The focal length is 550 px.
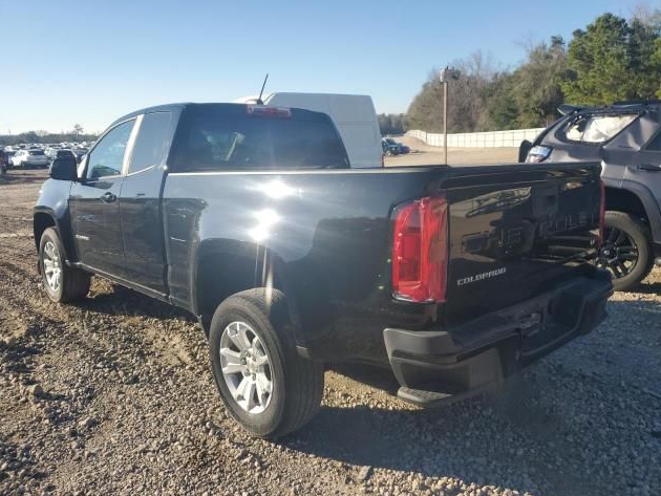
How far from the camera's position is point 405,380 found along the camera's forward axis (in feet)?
8.20

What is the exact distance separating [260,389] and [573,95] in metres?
51.3

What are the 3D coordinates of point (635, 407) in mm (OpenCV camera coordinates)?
(1894, 991, 3391)

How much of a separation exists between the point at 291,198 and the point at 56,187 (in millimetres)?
3674

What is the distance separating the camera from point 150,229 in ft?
12.8

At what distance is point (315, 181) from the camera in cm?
278

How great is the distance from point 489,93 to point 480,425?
3146 inches

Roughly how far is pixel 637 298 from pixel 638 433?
271 centimetres

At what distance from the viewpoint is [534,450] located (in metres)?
2.98

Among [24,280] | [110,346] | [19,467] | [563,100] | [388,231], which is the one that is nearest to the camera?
[388,231]

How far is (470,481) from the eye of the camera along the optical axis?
275 cm

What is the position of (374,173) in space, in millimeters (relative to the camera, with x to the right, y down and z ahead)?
(202, -345, 2525)

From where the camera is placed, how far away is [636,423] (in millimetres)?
3217

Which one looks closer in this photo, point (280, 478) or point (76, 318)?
point (280, 478)

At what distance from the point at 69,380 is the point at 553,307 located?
10.9 feet

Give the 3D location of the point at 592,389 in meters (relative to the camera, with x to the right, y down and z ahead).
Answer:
(1.73, 0.93, 3.60)

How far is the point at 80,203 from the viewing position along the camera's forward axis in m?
4.96

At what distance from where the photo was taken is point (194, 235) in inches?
135

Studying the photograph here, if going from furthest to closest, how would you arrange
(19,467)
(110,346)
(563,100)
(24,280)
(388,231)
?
(563,100) → (24,280) → (110,346) → (19,467) → (388,231)

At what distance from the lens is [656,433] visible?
10.2 ft

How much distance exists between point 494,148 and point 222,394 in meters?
54.6

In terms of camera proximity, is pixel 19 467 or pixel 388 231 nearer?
pixel 388 231

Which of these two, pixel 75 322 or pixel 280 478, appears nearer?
pixel 280 478
